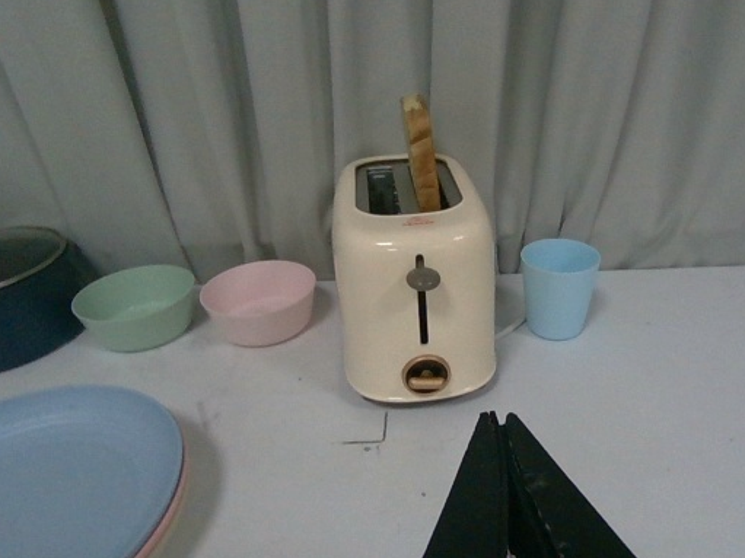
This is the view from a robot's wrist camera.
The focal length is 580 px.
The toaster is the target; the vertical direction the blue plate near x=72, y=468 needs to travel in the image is up.
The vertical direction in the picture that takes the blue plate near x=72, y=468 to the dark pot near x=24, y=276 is up.
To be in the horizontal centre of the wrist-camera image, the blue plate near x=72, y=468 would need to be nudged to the right.
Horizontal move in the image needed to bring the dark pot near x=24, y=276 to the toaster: right.
